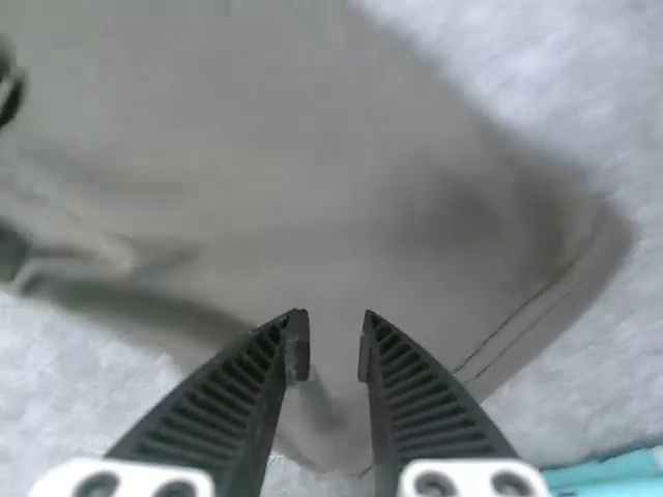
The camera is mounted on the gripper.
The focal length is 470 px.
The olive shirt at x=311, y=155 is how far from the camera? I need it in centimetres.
16.3 centimetres
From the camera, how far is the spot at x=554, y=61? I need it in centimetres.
15.5 centimetres
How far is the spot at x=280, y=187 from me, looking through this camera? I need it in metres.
0.166 metres
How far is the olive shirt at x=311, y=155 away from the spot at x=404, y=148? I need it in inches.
1.3 inches
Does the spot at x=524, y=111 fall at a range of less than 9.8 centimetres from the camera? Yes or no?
no
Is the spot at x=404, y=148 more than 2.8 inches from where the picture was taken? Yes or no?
yes
